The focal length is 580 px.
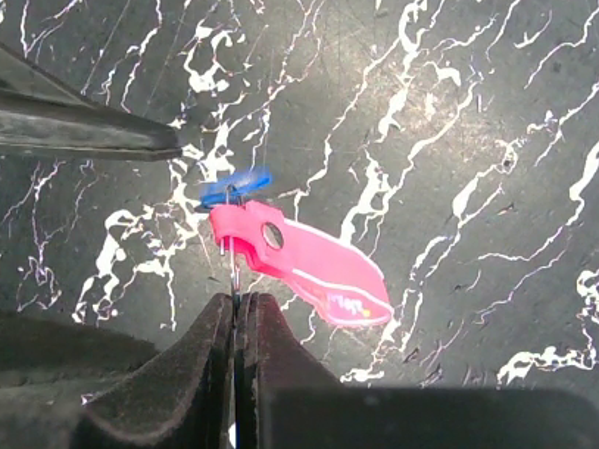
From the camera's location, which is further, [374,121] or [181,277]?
[181,277]

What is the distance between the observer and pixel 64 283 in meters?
0.40

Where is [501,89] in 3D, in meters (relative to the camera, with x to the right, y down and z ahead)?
(0.123, -0.083, 0.362)

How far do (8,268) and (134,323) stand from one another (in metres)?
0.10

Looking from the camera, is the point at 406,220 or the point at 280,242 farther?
the point at 406,220

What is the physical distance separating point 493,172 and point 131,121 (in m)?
0.30

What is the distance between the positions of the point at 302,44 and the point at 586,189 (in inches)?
7.91

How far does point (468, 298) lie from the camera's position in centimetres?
39.2

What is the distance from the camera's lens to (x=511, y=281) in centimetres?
38.9

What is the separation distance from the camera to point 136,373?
9.1cm

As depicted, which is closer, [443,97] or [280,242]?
[280,242]

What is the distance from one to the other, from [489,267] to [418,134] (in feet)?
0.33

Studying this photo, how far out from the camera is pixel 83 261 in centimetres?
39.2

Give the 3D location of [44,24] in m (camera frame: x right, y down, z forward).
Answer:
(-0.160, -0.126, 0.357)

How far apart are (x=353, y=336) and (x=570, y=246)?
0.501 feet

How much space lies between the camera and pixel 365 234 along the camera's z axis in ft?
1.26

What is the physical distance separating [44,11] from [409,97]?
234mm

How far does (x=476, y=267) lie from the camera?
0.39 meters

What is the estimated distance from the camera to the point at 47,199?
38.3 cm

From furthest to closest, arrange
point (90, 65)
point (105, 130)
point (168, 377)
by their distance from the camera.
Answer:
point (90, 65), point (105, 130), point (168, 377)

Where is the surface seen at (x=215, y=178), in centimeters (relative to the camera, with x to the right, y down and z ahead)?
(-5.5, -3.0, 37.8)

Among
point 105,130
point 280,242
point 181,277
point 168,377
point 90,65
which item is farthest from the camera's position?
point 181,277

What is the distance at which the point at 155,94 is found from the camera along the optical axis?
36.6 centimetres
